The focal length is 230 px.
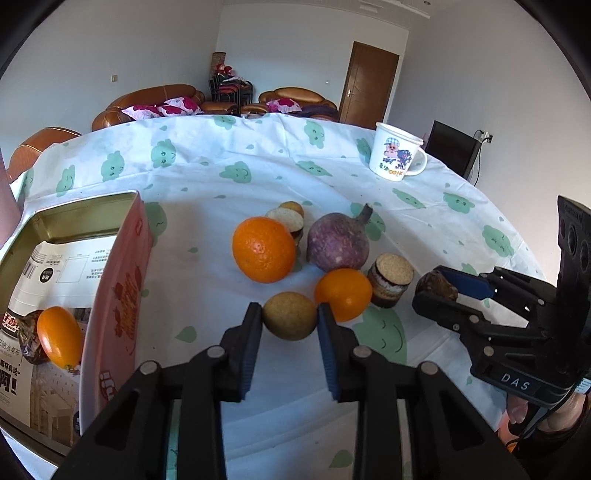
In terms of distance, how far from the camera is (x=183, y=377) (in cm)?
6.6

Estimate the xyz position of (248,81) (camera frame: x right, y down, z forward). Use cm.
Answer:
(-76.1, -323.7, 331.7)

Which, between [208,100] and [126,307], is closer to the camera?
[126,307]

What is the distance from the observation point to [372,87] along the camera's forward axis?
314.7cm

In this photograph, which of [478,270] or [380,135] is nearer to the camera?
[478,270]

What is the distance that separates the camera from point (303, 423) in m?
0.095

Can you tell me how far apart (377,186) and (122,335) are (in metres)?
0.372

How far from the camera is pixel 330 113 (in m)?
3.051

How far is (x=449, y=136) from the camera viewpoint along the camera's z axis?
4.281ft

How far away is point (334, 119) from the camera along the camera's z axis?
3.039 meters

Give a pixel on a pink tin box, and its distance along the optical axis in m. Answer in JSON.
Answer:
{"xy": [122, 295], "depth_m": 0.105}

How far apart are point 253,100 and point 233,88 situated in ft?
1.899

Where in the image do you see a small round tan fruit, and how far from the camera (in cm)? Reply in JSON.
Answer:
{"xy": [290, 316], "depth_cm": 10.9}

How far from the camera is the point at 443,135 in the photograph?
4.544 ft

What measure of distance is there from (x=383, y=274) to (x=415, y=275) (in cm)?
7.0

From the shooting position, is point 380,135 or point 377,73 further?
point 377,73

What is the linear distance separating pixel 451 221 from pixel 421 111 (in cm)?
322.4

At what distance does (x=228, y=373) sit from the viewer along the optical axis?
71 mm

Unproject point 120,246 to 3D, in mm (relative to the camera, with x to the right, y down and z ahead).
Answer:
(-103, -4, 110)

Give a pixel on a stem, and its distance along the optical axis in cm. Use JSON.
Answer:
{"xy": [365, 213], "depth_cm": 16.1}
